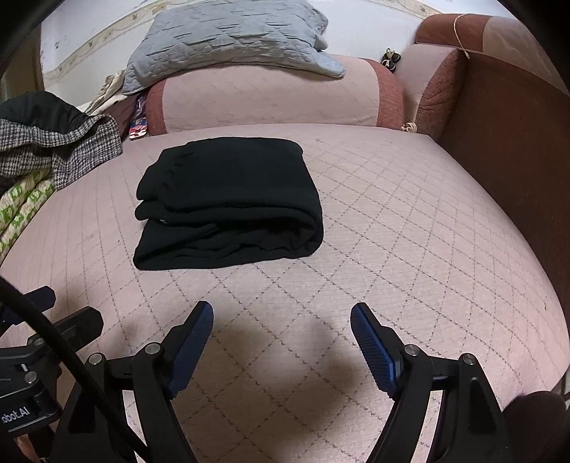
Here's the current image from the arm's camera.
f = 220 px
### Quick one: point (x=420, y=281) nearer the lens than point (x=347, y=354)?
no

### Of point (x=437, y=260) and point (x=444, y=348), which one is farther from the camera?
point (x=437, y=260)

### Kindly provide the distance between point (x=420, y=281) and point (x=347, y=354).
about 10 cm

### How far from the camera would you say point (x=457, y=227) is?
about 23 cm

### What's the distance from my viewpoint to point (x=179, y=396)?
about 11 cm

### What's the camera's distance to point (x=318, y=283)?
about 18 cm

